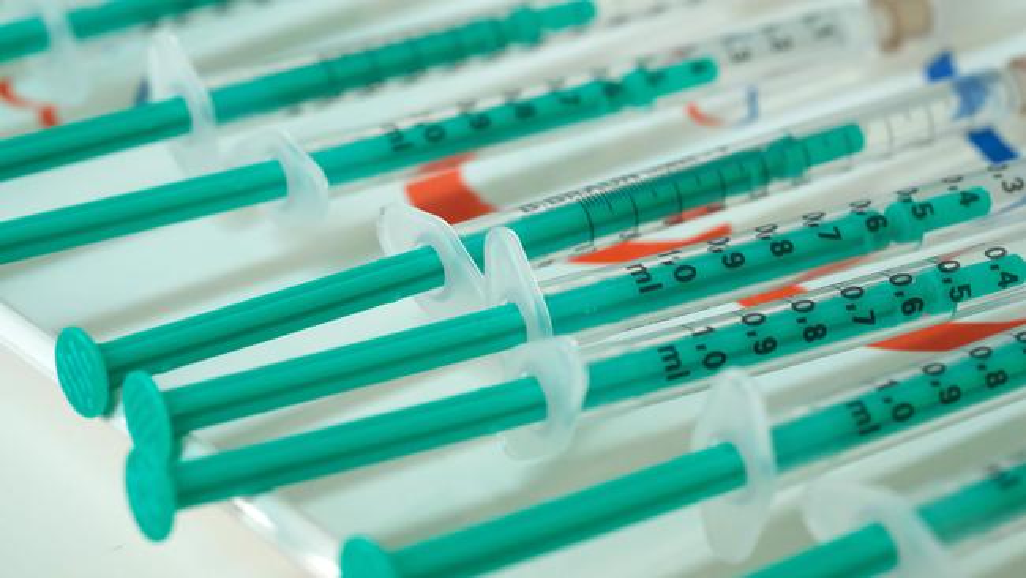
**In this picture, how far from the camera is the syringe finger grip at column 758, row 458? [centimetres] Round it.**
20

